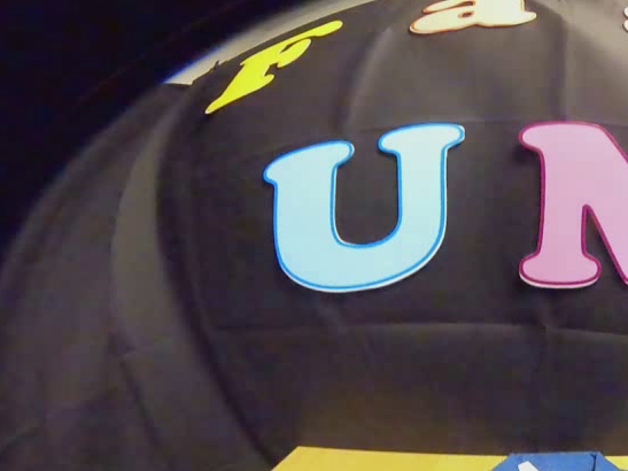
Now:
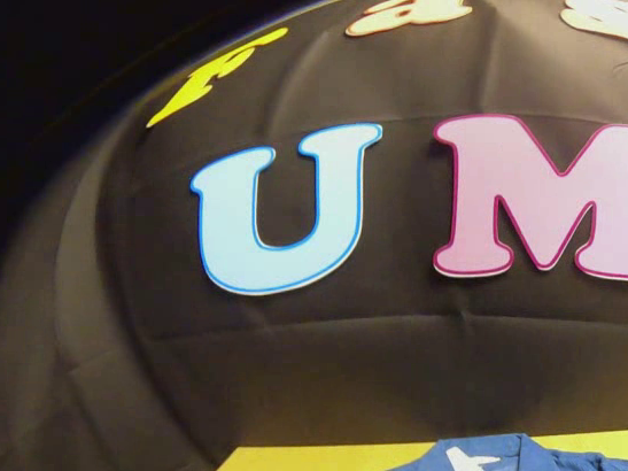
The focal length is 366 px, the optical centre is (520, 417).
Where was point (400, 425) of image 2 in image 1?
[471, 436]
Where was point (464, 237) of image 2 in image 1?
[551, 246]
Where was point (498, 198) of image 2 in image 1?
[586, 208]
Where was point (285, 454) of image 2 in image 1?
[348, 457]
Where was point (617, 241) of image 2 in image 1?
out of view
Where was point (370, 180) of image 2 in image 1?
[453, 182]
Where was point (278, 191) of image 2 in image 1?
[358, 187]
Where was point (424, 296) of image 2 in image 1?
[505, 304]
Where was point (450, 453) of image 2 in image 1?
[522, 467]
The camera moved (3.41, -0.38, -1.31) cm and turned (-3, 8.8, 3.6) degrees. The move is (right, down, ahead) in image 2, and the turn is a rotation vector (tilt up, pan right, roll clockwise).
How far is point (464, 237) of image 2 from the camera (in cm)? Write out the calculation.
In image 1: (551, 246)
Lens distortion: too large to triangulate
Depth ≈ 42.3 cm
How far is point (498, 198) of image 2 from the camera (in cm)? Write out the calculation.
In image 1: (586, 208)
Lens distortion: too large to triangulate
Depth ≈ 40.0 cm
